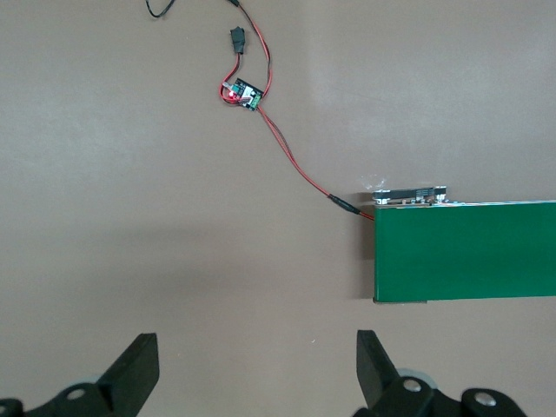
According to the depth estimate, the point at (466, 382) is 61.7 cm from the camera.
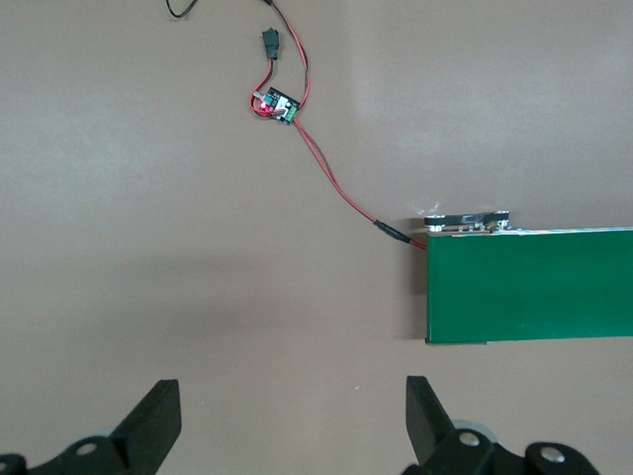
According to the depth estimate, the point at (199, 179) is 57.1 cm from the camera.
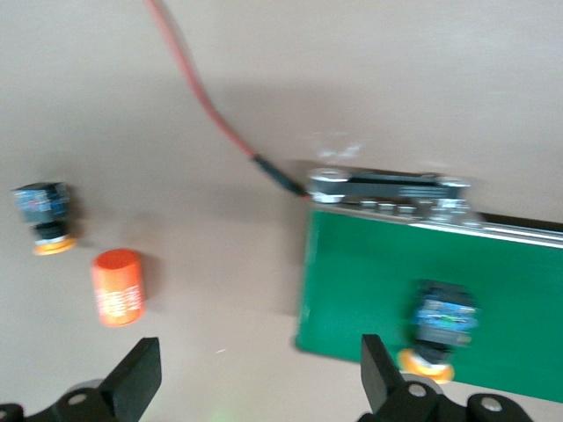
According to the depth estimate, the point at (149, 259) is 40.8 cm from the camera.
